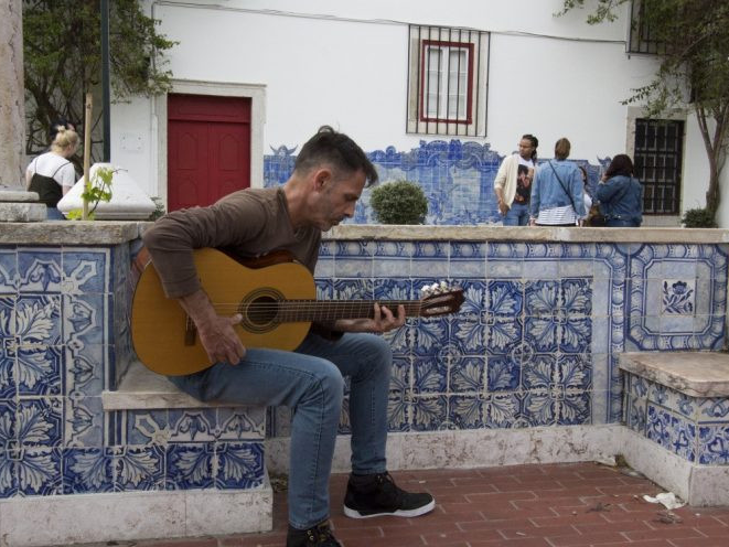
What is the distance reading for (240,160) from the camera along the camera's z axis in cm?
1205

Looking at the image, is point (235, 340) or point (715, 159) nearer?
point (235, 340)

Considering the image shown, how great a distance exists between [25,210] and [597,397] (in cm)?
302

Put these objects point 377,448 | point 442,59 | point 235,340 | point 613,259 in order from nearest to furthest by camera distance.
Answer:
point 235,340 < point 377,448 < point 613,259 < point 442,59

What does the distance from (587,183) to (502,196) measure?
3463 mm

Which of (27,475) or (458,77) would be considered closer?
(27,475)

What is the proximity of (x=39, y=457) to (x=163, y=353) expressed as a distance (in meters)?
0.73

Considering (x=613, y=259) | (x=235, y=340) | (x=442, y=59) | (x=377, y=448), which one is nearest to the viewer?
(x=235, y=340)

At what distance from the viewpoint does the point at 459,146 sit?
12.4 m

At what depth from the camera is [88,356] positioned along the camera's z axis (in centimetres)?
336

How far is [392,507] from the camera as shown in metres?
3.65

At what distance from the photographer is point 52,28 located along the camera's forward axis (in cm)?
1084

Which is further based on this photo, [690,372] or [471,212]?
[471,212]

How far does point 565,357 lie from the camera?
4.40 m

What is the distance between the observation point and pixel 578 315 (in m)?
4.40

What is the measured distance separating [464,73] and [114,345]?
1004 centimetres

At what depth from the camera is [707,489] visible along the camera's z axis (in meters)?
3.85

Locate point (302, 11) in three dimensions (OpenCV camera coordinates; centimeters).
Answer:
(-88, -372, 1164)

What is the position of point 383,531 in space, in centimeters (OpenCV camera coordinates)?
(8, 110, 350)

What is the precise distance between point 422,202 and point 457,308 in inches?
148

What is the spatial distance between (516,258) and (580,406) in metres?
0.89

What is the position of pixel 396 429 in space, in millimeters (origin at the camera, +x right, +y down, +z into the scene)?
(165, 807, 4235)

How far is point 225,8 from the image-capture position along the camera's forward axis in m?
11.4
